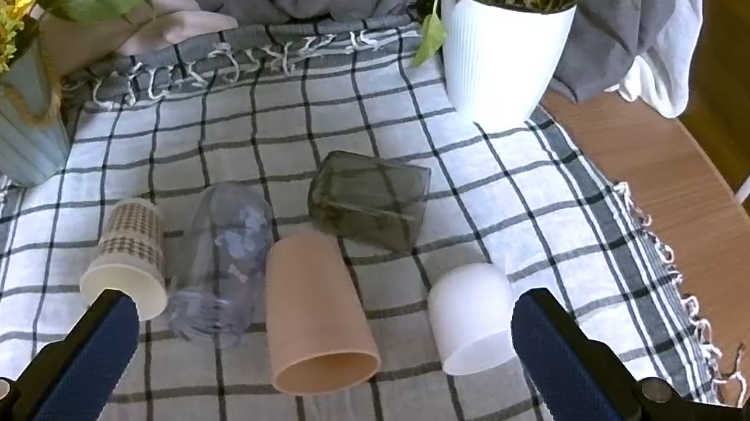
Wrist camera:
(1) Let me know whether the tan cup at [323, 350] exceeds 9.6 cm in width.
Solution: No.
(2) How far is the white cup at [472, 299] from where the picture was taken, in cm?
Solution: 28.8 cm.
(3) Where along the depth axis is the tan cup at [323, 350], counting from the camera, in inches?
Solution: 10.4 in.
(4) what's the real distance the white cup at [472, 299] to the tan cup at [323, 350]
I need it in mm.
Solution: 105 mm.
